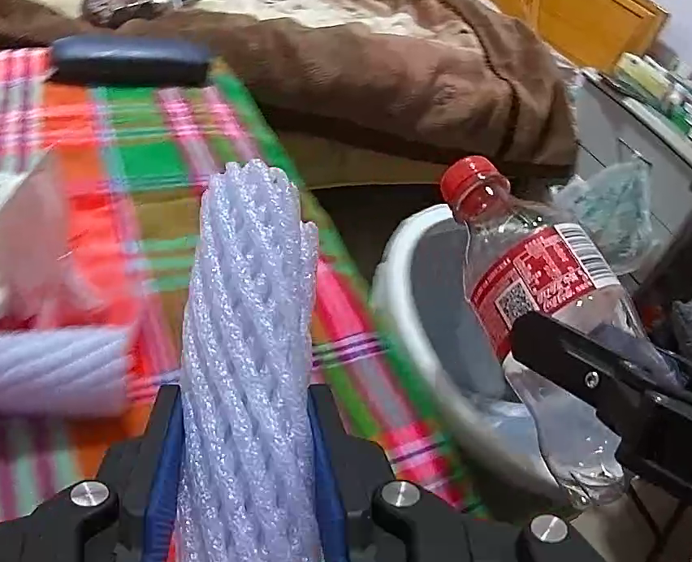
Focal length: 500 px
Q1. Quick one: depth of the plaid cloth at column 108, row 156?
A1. 11.5 inches.

Q2. Does the camera see the point at column 365, row 293 from a shorter distance than the point at column 489, row 132? Yes or no?
A2. Yes.

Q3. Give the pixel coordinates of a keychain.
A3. I can't find the keychain in this picture.

Q4. Measure how far the point at column 209, row 417 and the point at column 377, row 71 are from each other.
A4. 30.0 inches.

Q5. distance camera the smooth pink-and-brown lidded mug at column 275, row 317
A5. I'd need a view that shows the smooth pink-and-brown lidded mug, and this one doesn't.

Q6. Locate a foam sleeve with one point.
A6. column 250, row 375

